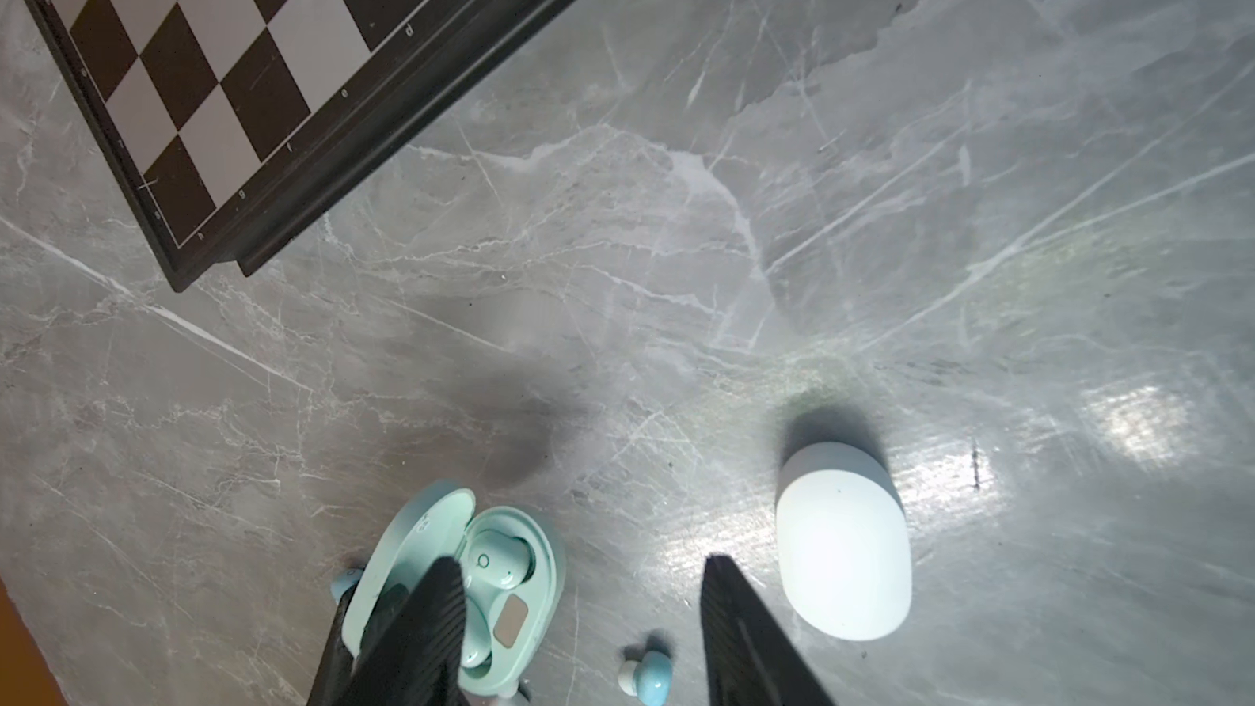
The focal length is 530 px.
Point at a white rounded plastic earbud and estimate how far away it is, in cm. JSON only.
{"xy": [496, 559], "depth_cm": 18.2}
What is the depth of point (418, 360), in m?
0.257
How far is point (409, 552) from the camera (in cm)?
17.1
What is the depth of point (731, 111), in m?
0.184
